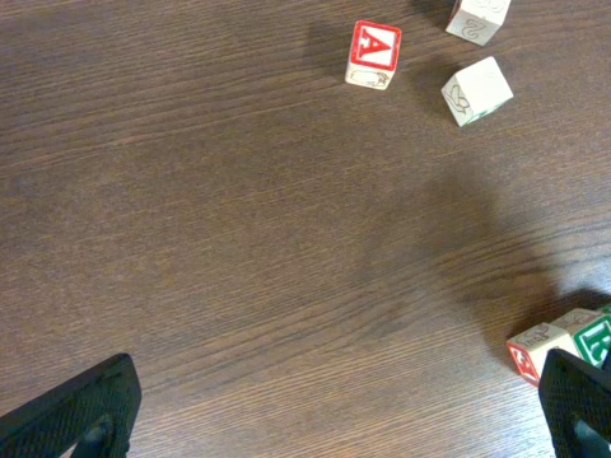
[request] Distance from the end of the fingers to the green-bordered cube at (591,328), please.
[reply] Approximately 236 mm.
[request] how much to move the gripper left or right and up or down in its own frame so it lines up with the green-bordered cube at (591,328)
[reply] 161 mm right, 102 mm down.
